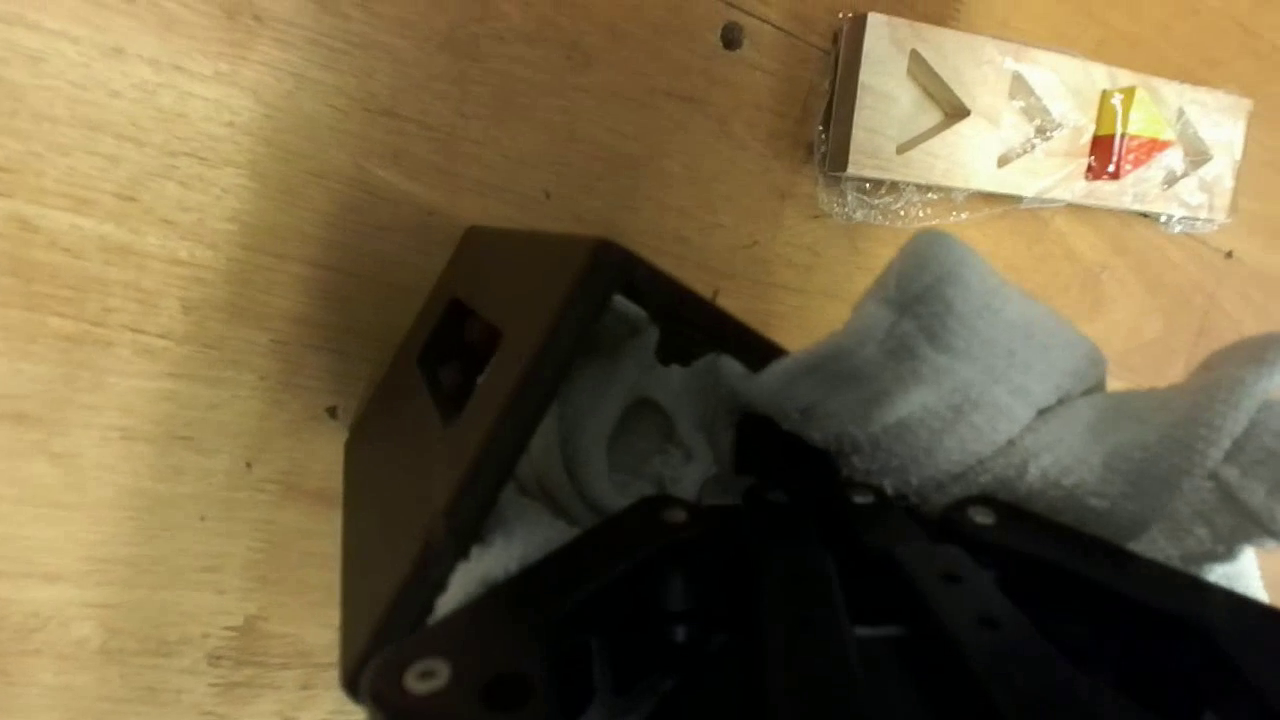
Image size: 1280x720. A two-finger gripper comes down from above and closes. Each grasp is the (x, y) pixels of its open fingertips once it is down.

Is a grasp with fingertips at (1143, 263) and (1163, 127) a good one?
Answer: No

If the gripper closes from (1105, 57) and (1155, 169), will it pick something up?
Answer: Yes

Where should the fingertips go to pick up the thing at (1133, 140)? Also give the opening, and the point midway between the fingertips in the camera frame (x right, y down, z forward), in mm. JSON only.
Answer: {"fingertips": [[1105, 206], [1120, 60]], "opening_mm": 56, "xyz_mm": [187, -91, 293]}

